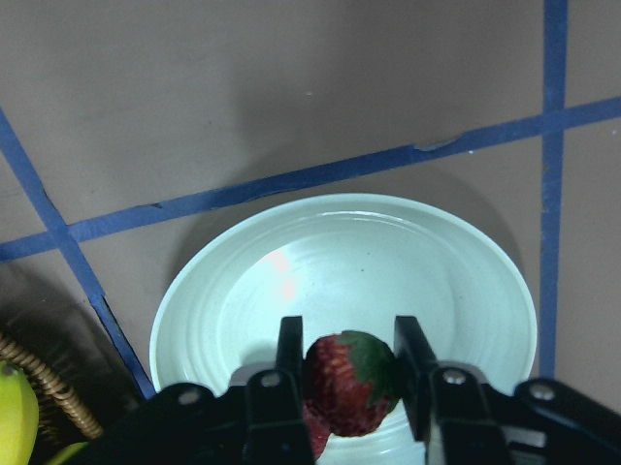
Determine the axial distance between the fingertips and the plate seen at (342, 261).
about 7.0 centimetres
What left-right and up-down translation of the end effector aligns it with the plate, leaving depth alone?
left: 0.1 centimetres, then up: 1.0 centimetres
